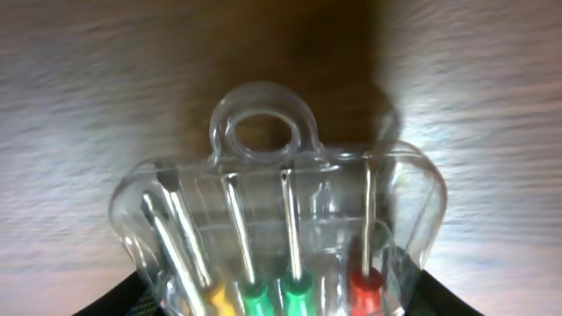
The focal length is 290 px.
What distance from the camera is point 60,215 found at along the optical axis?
0.099 metres

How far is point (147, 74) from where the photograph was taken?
0.065 meters

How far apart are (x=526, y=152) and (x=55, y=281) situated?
0.604ft

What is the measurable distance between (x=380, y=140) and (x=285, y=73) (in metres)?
0.029

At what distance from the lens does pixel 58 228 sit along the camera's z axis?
0.341 feet

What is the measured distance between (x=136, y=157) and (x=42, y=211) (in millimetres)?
49

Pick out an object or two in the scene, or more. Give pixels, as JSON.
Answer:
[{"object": "pack", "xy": [281, 219]}]

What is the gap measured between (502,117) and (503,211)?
35 mm

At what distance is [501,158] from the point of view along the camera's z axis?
0.238 feet

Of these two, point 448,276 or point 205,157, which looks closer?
point 205,157

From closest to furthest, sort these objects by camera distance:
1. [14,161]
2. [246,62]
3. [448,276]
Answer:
[246,62] → [14,161] → [448,276]

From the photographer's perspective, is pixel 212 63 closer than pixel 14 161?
Yes

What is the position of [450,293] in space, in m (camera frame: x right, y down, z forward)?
(0.039, 0.031, 0.064)

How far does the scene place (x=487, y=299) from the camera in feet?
0.380

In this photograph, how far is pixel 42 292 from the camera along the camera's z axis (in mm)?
137

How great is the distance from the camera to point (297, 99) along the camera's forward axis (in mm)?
66

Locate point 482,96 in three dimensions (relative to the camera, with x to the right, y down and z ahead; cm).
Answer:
(4.6, -1.4, 6.3)

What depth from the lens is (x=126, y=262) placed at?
115mm
